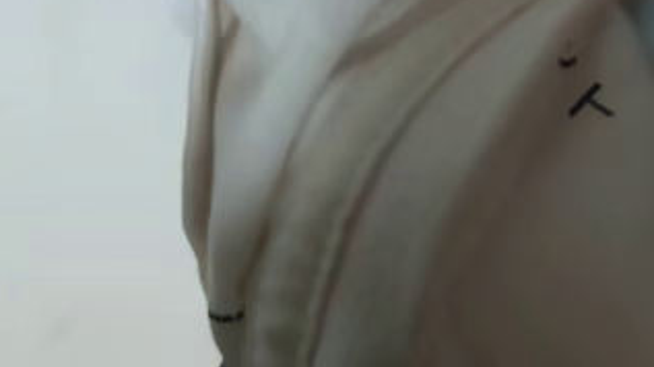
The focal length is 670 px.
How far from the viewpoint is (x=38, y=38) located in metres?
0.23

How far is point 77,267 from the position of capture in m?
0.29

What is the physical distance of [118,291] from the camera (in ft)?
1.01

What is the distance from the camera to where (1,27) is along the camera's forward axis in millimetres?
229
